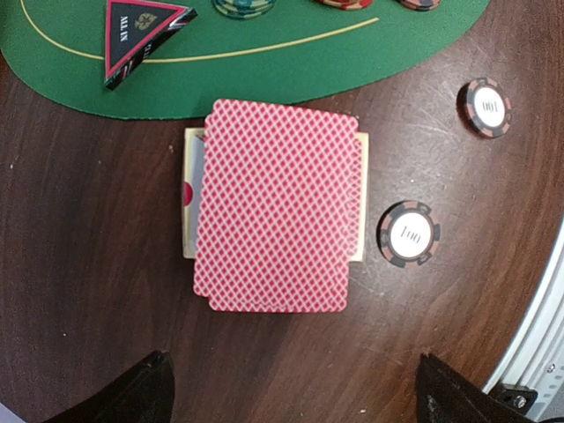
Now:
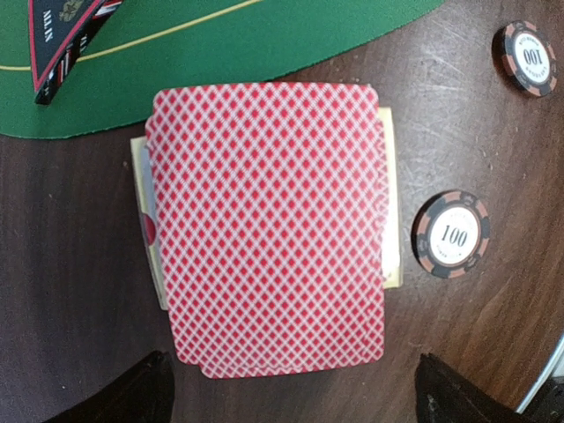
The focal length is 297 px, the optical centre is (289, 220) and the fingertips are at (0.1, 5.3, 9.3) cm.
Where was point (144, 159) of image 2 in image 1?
[193, 143]
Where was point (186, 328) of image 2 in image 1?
[203, 268]
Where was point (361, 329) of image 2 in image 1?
[331, 281]
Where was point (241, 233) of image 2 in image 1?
[253, 205]
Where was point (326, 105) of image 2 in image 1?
[324, 125]
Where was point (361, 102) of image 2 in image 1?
[346, 127]
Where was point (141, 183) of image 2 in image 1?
[188, 160]
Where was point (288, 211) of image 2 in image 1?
[286, 194]
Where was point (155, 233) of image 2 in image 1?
[192, 196]
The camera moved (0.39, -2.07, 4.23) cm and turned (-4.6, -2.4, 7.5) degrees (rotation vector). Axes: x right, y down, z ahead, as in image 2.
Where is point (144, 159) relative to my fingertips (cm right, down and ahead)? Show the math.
In image 1: (193, 143)
Lens distortion: too large to triangulate
Depth by eye ≈ 9.2 cm
Right of the camera ≈ -5.0 cm
Down from the camera ≈ -2.1 cm
Offset = (right, down, depth) − fingertips = (-5.0, -2.1, 9.2) − (0.1, 5.3, 9.3) = (-5.1, -7.4, -0.1) cm
If I closed now, would that point be between the fingertips? no
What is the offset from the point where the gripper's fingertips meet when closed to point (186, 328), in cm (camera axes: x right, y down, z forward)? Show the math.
In image 1: (203, 268)
Lens distortion: too large to triangulate
Depth by eye ≈ 8.7 cm
Right of the camera ≈ -3.3 cm
Down from the camera ≈ 3.5 cm
Offset = (right, down, depth) − fingertips = (-3.3, 3.5, 8.7) − (0.1, 5.3, 9.3) = (-3.4, -1.8, -0.6) cm
If I closed now, would that point be between the fingertips? no
